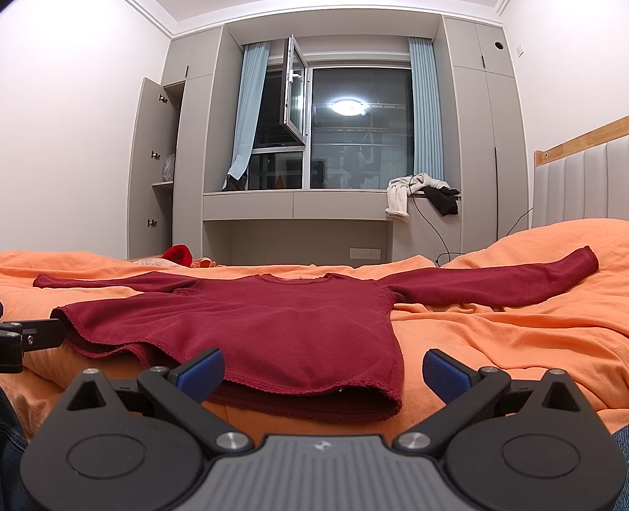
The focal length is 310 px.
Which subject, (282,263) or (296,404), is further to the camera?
(282,263)

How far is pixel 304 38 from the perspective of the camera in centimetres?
239.3

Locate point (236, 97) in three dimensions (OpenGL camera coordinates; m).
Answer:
(-0.727, 1.470, -2.536)

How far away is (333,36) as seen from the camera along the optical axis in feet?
7.71

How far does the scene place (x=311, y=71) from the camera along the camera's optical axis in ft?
8.87

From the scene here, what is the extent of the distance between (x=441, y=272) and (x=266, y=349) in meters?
0.45

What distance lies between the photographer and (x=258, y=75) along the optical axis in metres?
2.51

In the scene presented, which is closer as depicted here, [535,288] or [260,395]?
[260,395]

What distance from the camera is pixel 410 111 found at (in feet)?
8.98

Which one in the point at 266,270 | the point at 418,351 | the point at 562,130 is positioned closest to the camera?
the point at 418,351

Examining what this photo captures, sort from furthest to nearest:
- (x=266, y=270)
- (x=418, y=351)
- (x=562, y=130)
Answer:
(x=562, y=130) > (x=266, y=270) > (x=418, y=351)

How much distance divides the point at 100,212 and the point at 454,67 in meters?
2.77

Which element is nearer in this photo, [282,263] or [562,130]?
[562,130]

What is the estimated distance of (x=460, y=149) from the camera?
1.89 m

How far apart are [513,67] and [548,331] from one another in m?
2.53

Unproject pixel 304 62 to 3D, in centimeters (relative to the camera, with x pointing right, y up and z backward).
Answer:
(-10.7, 184.7, -253.5)

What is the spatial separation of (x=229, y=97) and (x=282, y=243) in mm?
1409

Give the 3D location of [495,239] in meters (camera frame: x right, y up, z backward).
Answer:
(1.239, 0.130, -1.865)

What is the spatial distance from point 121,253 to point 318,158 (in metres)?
1.93

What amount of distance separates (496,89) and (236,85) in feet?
7.30

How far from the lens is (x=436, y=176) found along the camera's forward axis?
7.647ft

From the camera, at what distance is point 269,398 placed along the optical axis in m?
0.22

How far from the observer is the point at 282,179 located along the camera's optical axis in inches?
112.71
